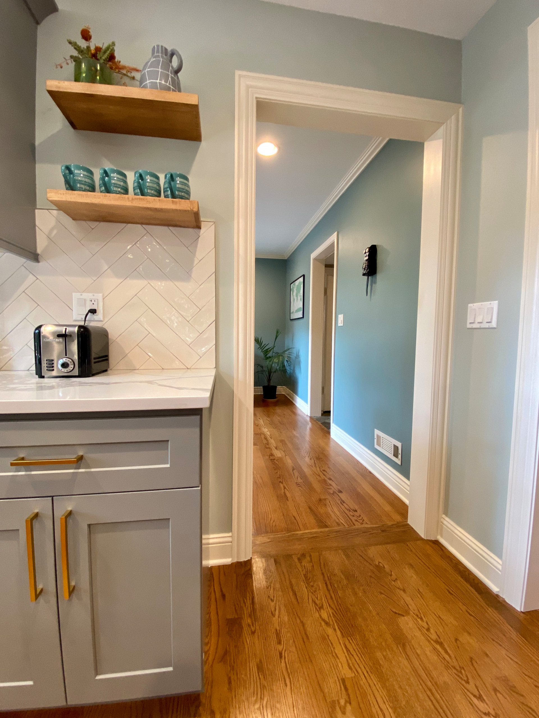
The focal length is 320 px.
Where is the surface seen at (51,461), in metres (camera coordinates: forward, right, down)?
(0.76, -0.52, 0.24)

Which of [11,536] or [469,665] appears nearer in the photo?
[11,536]

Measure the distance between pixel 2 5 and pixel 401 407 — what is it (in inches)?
96.9

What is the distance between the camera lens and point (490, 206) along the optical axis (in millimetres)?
1350

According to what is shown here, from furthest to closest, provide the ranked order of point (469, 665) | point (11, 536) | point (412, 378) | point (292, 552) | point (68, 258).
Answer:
point (412, 378) → point (292, 552) → point (68, 258) → point (469, 665) → point (11, 536)

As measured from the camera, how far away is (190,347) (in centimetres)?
137

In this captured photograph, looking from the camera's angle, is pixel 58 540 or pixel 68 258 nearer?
pixel 58 540

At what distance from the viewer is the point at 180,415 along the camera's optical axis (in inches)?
31.6

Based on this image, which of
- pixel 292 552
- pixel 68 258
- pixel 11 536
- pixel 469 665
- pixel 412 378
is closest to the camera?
pixel 11 536

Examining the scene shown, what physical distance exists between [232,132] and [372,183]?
1468 mm

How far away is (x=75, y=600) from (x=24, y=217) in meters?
1.26

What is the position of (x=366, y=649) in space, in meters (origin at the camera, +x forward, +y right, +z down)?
(1.07, 0.32, 0.97)

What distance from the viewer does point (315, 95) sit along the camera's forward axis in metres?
1.36

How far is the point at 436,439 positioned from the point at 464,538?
0.45 meters

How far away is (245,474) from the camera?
1.42 metres

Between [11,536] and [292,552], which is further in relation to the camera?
[292,552]

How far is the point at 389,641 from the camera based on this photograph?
1.09 metres

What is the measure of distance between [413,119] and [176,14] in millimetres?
1081

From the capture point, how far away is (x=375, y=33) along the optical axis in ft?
4.60

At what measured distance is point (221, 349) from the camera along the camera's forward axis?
140 centimetres

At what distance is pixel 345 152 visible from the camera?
2387mm

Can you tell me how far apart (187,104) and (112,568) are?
4.71 ft

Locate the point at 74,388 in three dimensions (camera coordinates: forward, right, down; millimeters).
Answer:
(879, -538, 82)
